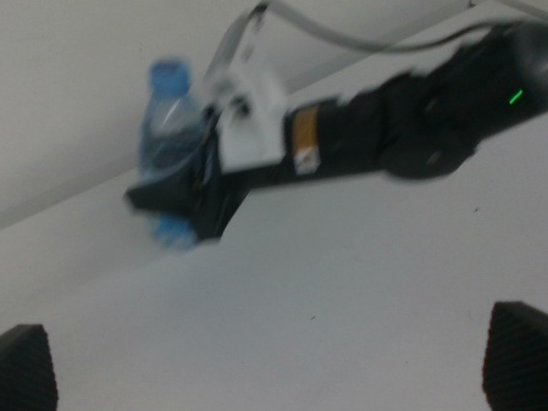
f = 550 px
The axial distance from the jaws to the bottle is 328 millimeters.
Aligning the TCP with the bottle requires a shift to the left.
